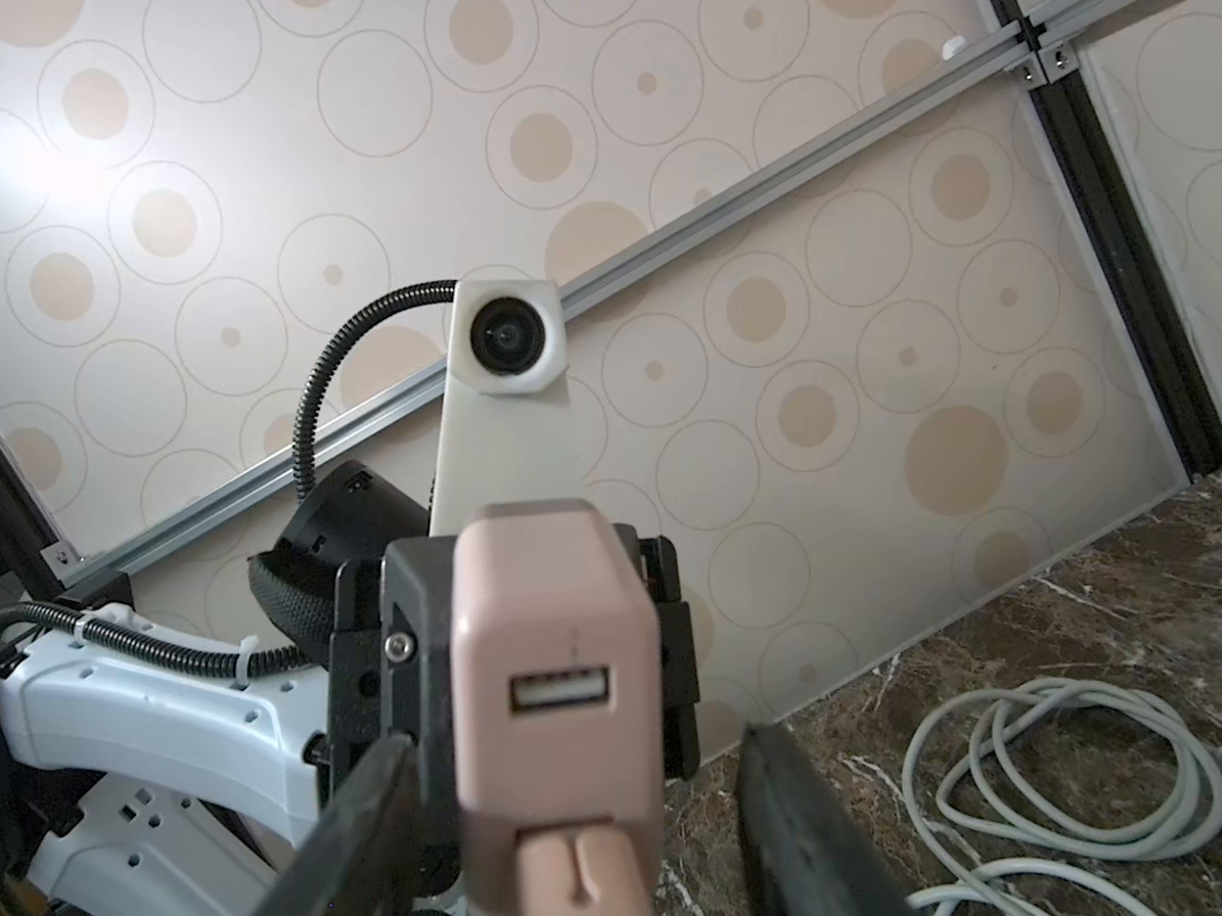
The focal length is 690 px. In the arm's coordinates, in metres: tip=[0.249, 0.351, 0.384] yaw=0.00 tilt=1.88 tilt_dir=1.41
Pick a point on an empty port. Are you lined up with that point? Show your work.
Empty port: at (558, 691)
Going straight down, the gripper lands at: (574, 765)
Gap right in the picture: about 0.004 m
Gap up in the picture: about -0.006 m, ignoring height (the point only appears above the landing spot because of the viewpoint)
Picture right, in the arm's axes = (cos(yaw), sin(yaw)) = (cos(0.00), sin(0.00)) = (1.000, 0.000)
Picture up, in the arm's axes = (-sin(yaw), cos(yaw)) = (0.000, 1.000)
Move = gap right * picture right + gap up * picture up = 0.004 * (1.000, 0.000) + (-0.006) * (0.000, 1.000) = (0.004, -0.006) m
Target = tip + move = (0.249, 0.351) + (0.004, -0.006) = (0.253, 0.345) m
Distance to move = sqrt(0.004^2 + (-0.006)^2) = 0.007 m
Lined up (within 0.02 m)? 0.007 < 0.02, so yes
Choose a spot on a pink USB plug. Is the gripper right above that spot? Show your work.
Pink USB plug: at (589, 913)
Going straight down, the gripper lands at: (574, 765)
Gap right in the picture: about 0.001 m
Gap up in the picture: about -0.020 m
Picture right, in the arm's axes = (cos(yaw), sin(yaw)) = (cos(0.00), sin(0.00)) = (1.000, 0.000)
Picture up, in the arm's axes = (-sin(yaw), cos(yaw)) = (0.000, 1.000)
Move = gap right * picture right + gap up * picture up = 0.001 * (1.000, 0.000) + (-0.020) * (0.000, 1.000) = (0.001, -0.020) m
Target = tip + move = (0.249, 0.351) + (0.001, -0.020) = (0.250, 0.331) m
Distance to move = sqrt(0.001^2 + (-0.020)^2) = 0.02002 m
Lined up (within 0.02 m)? 0.02002 >= 0.02, so no
